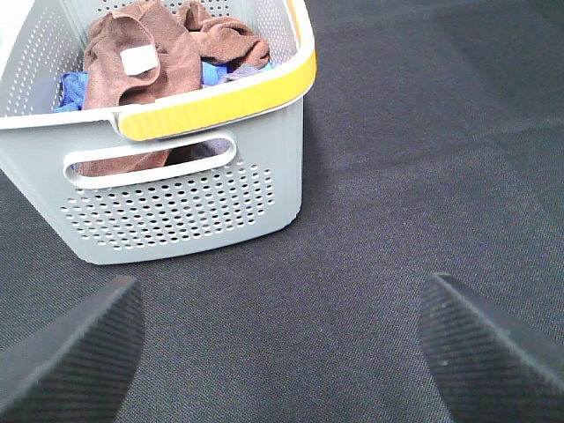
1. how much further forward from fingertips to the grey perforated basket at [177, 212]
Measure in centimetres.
23.9 cm
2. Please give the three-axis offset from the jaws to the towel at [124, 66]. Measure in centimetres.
Left: 15.9 cm, up: 3.2 cm, forward: 38.1 cm
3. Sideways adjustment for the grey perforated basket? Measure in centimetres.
Left: 8.4 cm
